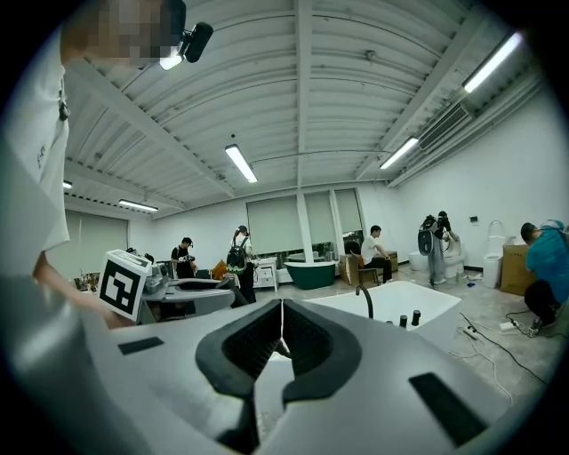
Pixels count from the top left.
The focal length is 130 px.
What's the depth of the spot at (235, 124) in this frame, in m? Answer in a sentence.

The spot at (235, 124) has a depth from the camera of 1.491 metres.

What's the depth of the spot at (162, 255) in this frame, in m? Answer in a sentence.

The spot at (162, 255) has a depth from the camera of 3.637 metres.

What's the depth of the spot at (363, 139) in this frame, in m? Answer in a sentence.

The spot at (363, 139) has a depth from the camera of 1.997 metres.

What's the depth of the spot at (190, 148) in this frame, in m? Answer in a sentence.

The spot at (190, 148) has a depth from the camera of 1.677 metres.

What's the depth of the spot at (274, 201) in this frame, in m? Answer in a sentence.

The spot at (274, 201) has a depth from the camera of 3.741 metres.

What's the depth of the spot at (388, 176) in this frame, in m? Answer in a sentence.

The spot at (388, 176) has a depth from the camera of 3.216 metres.

